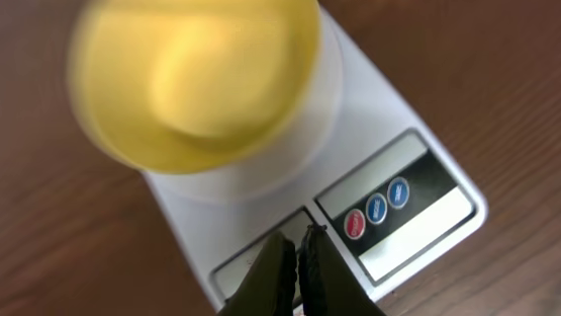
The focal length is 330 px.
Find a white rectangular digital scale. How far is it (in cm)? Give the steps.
Position in the image: (383, 187)
Edge pixels: (205, 291), (411, 110)
Size in the image = sqrt((411 - 205)^2 + (291 - 110)^2) = 274 px
True size ≈ 15.2 cm
Depth = focal length * true size / size in the image = 330 * 15.2 / 274 = 18.3 cm
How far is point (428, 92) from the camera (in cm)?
20.5
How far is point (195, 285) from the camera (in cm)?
20.3
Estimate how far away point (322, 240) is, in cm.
8.6
